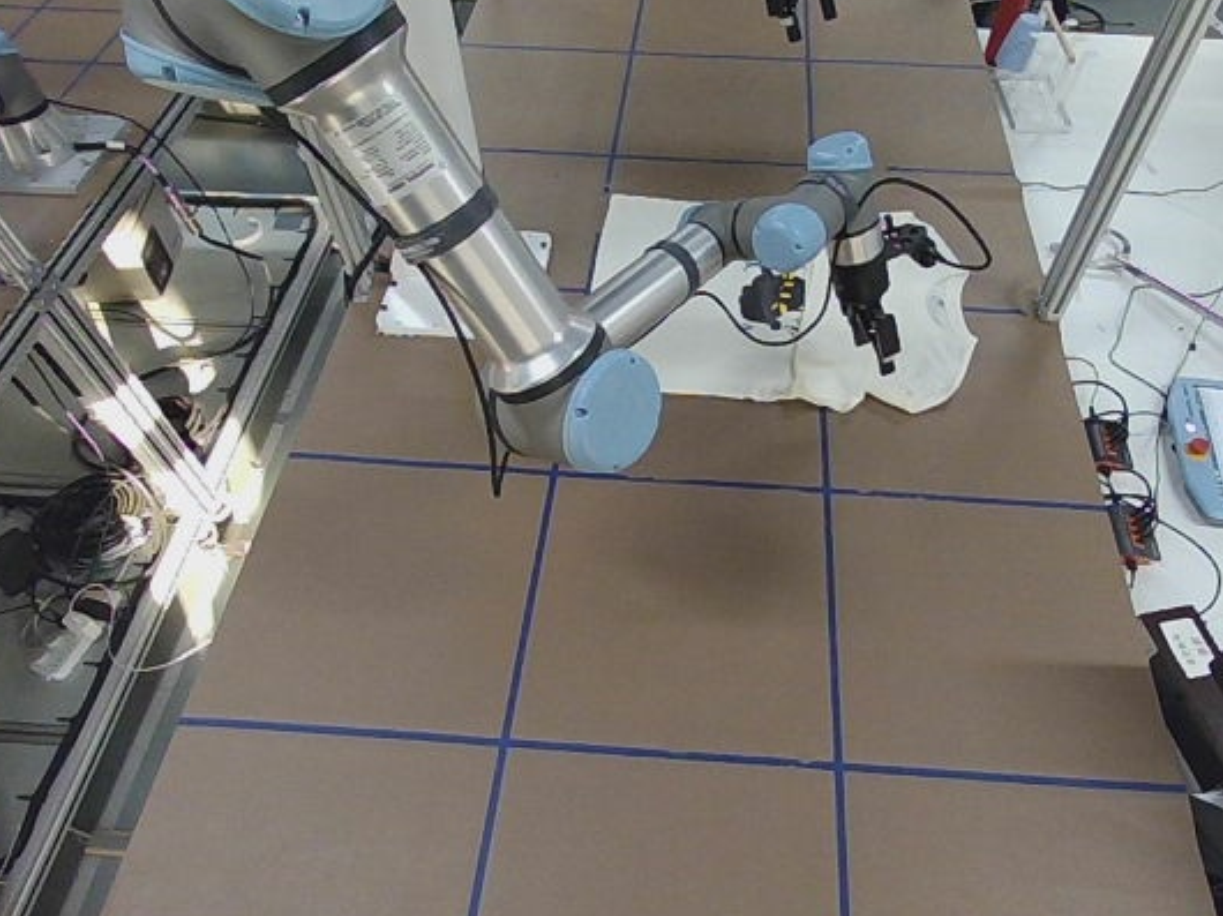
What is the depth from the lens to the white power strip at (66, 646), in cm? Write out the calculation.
Edges: (43, 676), (90, 616)
Real size ≈ 16.4 cm
Size in the image = √((90 - 43)² + (676 - 616)²) = 76 px
Focal length ≈ 850 px
Depth = focal length · real size / size in the image = 850 · 16.4 / 76 = 183.4 cm
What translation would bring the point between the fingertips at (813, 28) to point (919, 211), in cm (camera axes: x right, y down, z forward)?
25.4, 17.6, 30.6
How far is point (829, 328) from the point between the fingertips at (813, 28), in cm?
45.6
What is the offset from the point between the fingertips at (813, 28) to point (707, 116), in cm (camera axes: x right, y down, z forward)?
-14.2, -7.9, 47.2
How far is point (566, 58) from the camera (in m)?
1.939
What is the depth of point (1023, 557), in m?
1.174
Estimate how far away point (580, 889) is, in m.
0.927
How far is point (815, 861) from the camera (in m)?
0.943
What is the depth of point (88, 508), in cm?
204.0
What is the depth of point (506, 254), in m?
0.705
